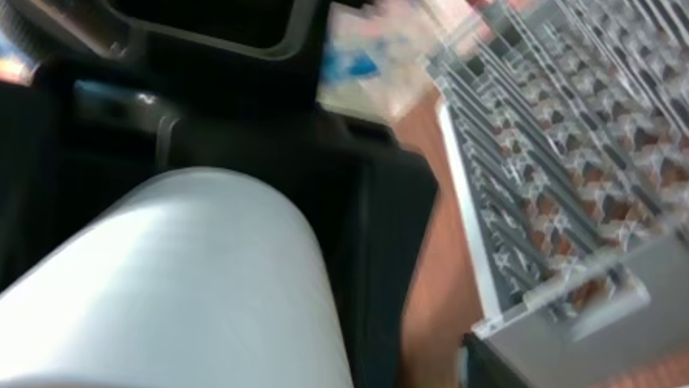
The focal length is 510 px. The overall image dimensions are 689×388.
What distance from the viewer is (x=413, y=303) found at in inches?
23.17

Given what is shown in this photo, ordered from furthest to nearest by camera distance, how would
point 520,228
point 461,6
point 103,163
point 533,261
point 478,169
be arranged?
point 461,6 > point 478,169 > point 520,228 > point 533,261 > point 103,163

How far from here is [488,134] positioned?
0.611 m

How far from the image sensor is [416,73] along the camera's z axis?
2.996 feet

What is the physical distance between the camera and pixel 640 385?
0.340 meters

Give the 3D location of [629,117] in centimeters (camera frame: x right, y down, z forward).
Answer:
(27.5, -7.4, 47.8)

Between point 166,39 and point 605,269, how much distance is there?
0.284 meters

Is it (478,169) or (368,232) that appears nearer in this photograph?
(368,232)

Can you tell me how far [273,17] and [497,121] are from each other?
0.549 m

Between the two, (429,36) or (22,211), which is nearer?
(22,211)

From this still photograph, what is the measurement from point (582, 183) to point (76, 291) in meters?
0.484

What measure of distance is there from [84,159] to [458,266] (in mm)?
491

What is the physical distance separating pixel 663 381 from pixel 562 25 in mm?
472

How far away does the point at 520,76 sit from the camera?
652 millimetres

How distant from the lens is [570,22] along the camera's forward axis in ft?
2.091

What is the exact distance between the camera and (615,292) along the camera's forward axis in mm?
312

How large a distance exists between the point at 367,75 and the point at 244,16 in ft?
2.736

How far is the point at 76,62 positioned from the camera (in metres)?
0.124

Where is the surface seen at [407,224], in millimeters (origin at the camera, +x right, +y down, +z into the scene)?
(16, 7, 125)

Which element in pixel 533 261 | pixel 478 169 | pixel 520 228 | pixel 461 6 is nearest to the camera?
pixel 533 261

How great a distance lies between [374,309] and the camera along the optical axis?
109 mm

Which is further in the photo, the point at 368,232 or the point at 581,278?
the point at 581,278

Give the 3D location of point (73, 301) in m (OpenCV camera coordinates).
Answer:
(-0.037, 0.015, 0.068)
